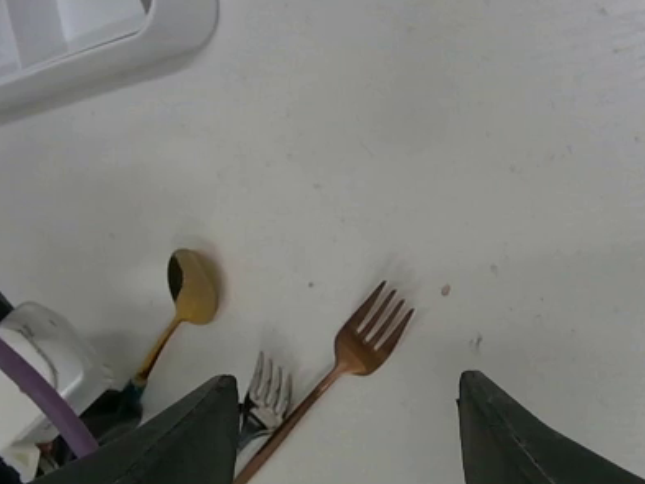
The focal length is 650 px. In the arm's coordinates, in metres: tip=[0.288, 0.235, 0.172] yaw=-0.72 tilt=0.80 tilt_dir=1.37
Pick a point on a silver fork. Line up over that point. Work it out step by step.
Silver fork: pixel (266, 401)
Going straight down, the gripper lands at: (518, 285)
Gap right in the picture ≈ -0.135 m
Gap up in the picture ≈ -0.072 m
Picture right, in the arm's axes = (cos(yaw), sin(yaw)) = (cos(-0.72), sin(-0.72)) = (0.752, -0.659)
Picture up, in the arm's axes = (-sin(yaw), cos(yaw)) = (0.659, 0.752)
Move = gap right * picture right + gap up * picture up = -0.135 * (0.752, -0.659) + (-0.072) * (0.659, 0.752) = (-0.149, 0.035) m
Goal = tip + move = (0.288, 0.235) + (-0.149, 0.035) = (0.139, 0.270) m
Length of the move = sqrt((-0.149)^2 + 0.035^2) = 0.153 m
Lined up before moving (within 0.02 m)? 0.153 >= 0.02, so no
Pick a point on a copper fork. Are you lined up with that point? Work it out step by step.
Copper fork: pixel (365, 340)
Going straight down, the gripper lands at: (518, 285)
Gap right in the picture ≈ -0.073 m
Gap up in the picture ≈ -0.031 m
Picture right, in the arm's axes = (cos(yaw), sin(yaw)) = (cos(-0.72), sin(-0.72)) = (0.752, -0.659)
Picture up, in the arm's axes = (-sin(yaw), cos(yaw)) = (0.659, 0.752)
Move = gap right * picture right + gap up * picture up = -0.073 * (0.752, -0.659) + (-0.031) * (0.659, 0.752) = (-0.075, 0.025) m
Goal = tip + move = (0.288, 0.235) + (-0.075, 0.025) = (0.213, 0.260) m
Length of the move = sqrt((-0.075)^2 + 0.025^2) = 0.079 m
Lined up (within 0.02 m)? 0.079 >= 0.02, so no
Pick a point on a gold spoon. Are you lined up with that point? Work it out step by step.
Gold spoon: pixel (191, 273)
Going straight down, the gripper lands at: (518, 285)
Gap right in the picture ≈ -0.170 m
Gap up in the picture ≈ -0.002 m
Picture right, in the arm's axes = (cos(yaw), sin(yaw)) = (cos(-0.72), sin(-0.72)) = (0.752, -0.659)
Picture up, in the arm's axes = (-sin(yaw), cos(yaw)) = (0.659, 0.752)
Move = gap right * picture right + gap up * picture up = -0.170 * (0.752, -0.659) + (-0.002) * (0.659, 0.752) = (-0.129, 0.111) m
Goal = tip + move = (0.288, 0.235) + (-0.129, 0.111) = (0.159, 0.346) m
Length of the move = sqrt((-0.129)^2 + 0.111^2) = 0.170 m
Lined up (within 0.02 m)? 0.170 >= 0.02, so no
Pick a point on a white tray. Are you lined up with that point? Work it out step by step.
White tray: pixel (59, 31)
Going straight down, the gripper lands at: (518, 285)
Gap right in the picture ≈ -0.249 m
Gap up in the picture ≈ 0.126 m
Picture right, in the arm's axes = (cos(yaw), sin(yaw)) = (cos(-0.72), sin(-0.72)) = (0.752, -0.659)
Picture up, in the arm's axes = (-sin(yaw), cos(yaw)) = (0.659, 0.752)
Move = gap right * picture right + gap up * picture up = -0.249 * (0.752, -0.659) + 0.126 * (0.659, 0.752) = (-0.104, 0.259) m
Goal = tip + move = (0.288, 0.235) + (-0.104, 0.259) = (0.184, 0.494) m
Length of the move = sqrt((-0.104)^2 + 0.259^2) = 0.279 m
Lined up (within 0.02 m)? 0.279 >= 0.02, so no
